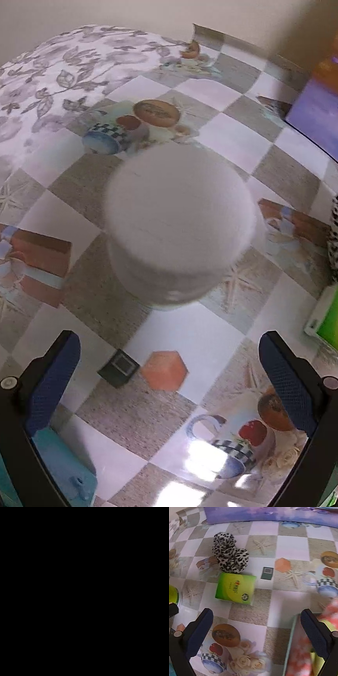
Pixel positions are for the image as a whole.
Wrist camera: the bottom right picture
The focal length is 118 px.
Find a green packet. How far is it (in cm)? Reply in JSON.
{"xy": [235, 589], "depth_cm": 18.4}
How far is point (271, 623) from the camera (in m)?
0.174
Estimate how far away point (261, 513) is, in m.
0.262
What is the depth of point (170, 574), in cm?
26.2
